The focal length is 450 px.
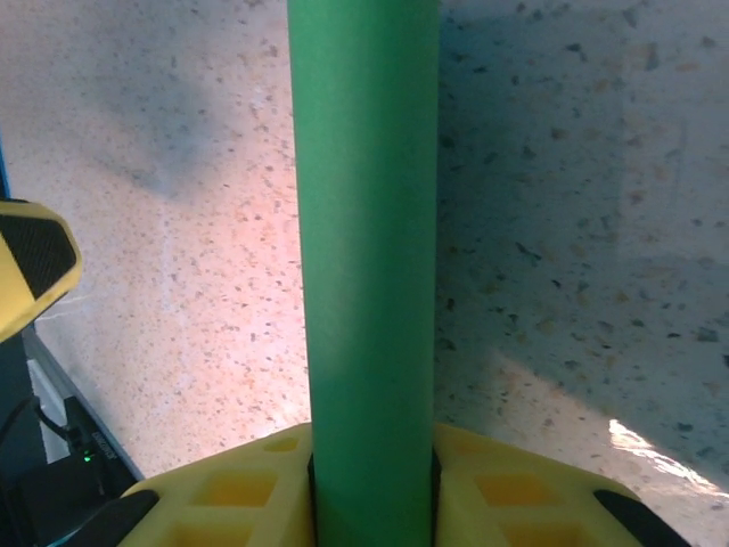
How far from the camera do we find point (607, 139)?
88 millimetres

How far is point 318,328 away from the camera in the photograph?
2.47 inches

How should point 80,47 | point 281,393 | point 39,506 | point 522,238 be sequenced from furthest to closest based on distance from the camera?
point 39,506 > point 80,47 > point 281,393 > point 522,238

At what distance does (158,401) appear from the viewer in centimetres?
29.2

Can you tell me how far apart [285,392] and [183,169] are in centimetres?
11.2

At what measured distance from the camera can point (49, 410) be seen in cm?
56.0

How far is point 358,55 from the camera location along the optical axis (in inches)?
2.09

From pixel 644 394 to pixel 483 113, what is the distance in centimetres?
7.1

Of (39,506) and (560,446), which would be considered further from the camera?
(39,506)

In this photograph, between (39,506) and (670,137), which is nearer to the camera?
(670,137)

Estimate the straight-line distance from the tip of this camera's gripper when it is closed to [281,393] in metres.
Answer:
0.102

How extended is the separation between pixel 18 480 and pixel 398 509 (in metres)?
0.443

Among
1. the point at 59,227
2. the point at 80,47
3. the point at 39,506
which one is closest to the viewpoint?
the point at 59,227

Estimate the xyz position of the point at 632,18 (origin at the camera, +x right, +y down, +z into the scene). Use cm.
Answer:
(4.9, -4.8, 8.1)

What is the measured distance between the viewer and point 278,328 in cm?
18.0

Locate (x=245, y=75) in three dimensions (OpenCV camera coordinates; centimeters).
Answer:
(-4.4, -7.3, 16.1)

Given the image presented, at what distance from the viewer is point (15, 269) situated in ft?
0.459

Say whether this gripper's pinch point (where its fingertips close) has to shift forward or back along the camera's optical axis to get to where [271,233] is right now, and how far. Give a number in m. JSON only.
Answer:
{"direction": "forward", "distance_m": 0.077}

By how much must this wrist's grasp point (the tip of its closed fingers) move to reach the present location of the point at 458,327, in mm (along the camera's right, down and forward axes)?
(24, -21, 28)

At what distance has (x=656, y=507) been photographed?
9.5 cm

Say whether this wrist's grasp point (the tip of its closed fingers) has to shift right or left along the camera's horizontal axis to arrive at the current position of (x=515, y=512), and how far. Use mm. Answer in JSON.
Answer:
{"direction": "right", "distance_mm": 18}

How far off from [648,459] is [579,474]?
42 mm

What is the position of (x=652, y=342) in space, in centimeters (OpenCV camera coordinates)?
(5.8, 1.3, 9.0)

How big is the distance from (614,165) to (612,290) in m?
0.025

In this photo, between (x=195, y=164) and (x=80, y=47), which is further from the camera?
(x=80, y=47)

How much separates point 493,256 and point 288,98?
0.088m

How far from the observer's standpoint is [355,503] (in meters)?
0.064
